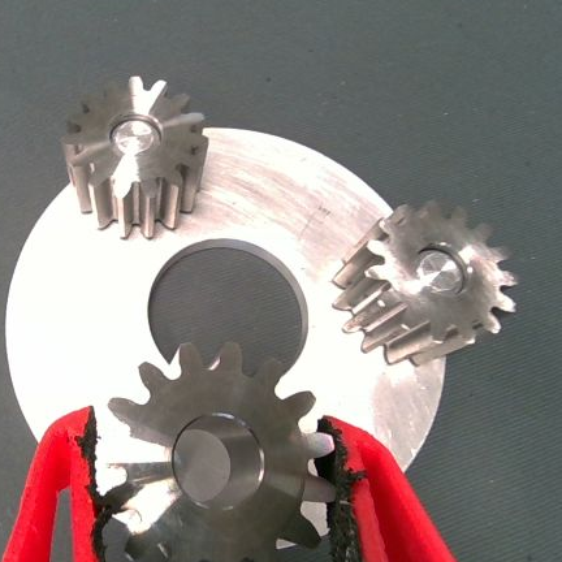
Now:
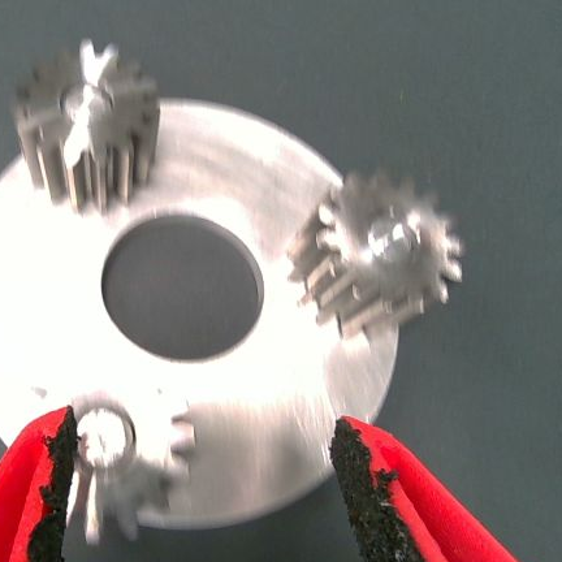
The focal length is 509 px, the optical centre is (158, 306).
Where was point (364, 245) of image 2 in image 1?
[413, 275]
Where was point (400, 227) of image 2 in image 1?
[450, 257]
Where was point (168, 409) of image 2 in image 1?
hidden
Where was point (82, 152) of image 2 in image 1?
[132, 184]
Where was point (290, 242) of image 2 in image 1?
[336, 268]
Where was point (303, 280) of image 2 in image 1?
[349, 308]
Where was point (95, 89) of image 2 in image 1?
[145, 121]
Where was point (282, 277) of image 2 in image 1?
[327, 304]
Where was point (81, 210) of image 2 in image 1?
[128, 236]
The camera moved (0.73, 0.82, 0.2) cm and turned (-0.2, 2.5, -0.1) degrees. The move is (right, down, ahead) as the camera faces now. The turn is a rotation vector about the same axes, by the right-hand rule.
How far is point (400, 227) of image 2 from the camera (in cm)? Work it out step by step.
In image 1: (450, 257)
Lens distortion: small
Without the rotation = (450, 257) rotated by (0.2, -2.5, 0.1) degrees = (421, 257)
Shift in y = 257 - 227 = 30 px
Pixels from centre = 257 - 306 = -49 px
Depth = (focal length · move down - pixels from centre · move ahead) / shift = (509 · 0.82 - (-49) · 0.2) / 30 = (417.38 - (-9.8)) / 30 = 427.18 / 30 = 14.2 cm
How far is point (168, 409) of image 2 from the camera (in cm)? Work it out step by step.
In image 1: hidden, so can't triangulate
Depth ≈ 14.2 cm
